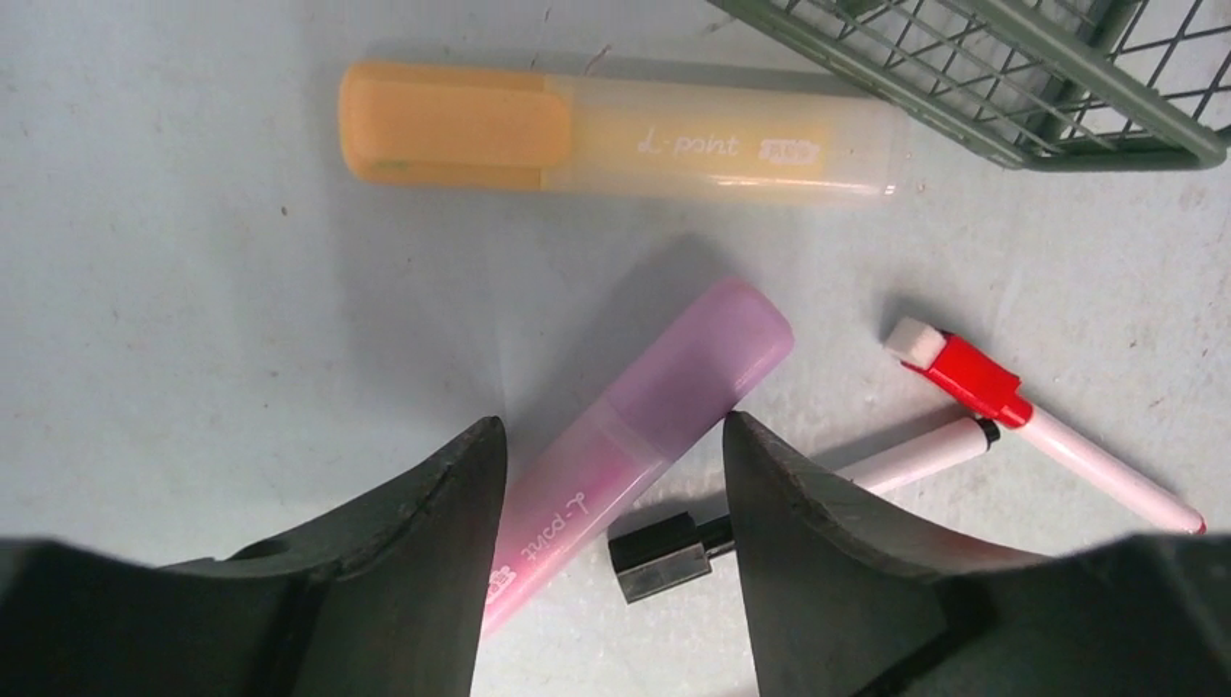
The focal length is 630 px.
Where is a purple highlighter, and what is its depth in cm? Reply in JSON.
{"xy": [729, 340], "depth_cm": 13.5}
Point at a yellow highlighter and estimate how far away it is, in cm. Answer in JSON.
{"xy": [446, 127], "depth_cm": 11.8}
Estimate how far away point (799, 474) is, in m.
0.101
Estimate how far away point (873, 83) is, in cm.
13.7
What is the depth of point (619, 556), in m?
0.158
